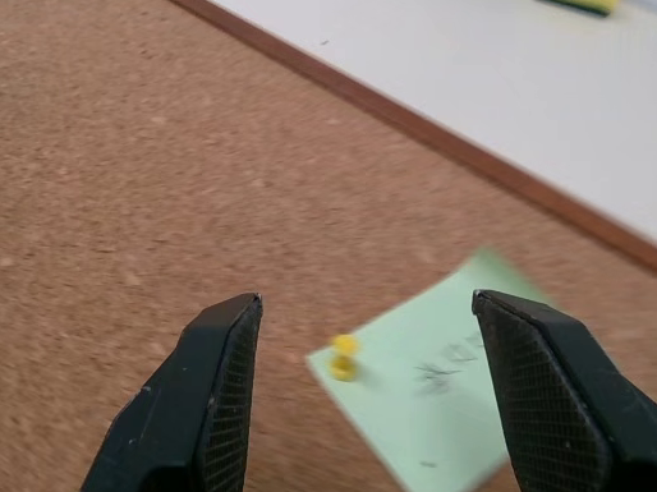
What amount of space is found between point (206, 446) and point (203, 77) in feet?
0.676

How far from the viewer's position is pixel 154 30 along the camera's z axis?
0.259 meters

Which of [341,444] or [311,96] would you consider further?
[311,96]

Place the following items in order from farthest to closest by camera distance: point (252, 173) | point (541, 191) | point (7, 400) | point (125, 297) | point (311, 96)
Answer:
point (311, 96), point (541, 191), point (252, 173), point (125, 297), point (7, 400)

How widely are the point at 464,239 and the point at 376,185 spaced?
0.040 metres

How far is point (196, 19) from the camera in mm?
278

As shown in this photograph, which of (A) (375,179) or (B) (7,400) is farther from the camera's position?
(A) (375,179)

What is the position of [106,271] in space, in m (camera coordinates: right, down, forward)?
(-0.065, 0.008, 0.145)

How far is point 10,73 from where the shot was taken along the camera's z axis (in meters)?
0.207

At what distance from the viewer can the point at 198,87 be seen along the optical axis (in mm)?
227

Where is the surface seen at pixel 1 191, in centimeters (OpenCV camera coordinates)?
(-10.6, -1.8, 15.9)

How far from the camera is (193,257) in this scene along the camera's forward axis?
0.508ft

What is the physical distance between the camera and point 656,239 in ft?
0.734

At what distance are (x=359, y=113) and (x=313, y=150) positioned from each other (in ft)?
0.138

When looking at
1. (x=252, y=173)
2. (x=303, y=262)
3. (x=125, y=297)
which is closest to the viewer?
(x=125, y=297)

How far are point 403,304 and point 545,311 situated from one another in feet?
0.233

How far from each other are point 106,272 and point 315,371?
0.220 ft

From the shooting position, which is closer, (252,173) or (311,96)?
(252,173)

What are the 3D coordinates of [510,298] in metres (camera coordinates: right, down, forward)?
(0.037, 0.011, 0.103)

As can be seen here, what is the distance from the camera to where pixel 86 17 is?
255mm

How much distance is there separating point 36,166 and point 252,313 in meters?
0.115

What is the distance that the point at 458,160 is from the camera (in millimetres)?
224

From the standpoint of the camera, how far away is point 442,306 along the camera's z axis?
0.521 ft
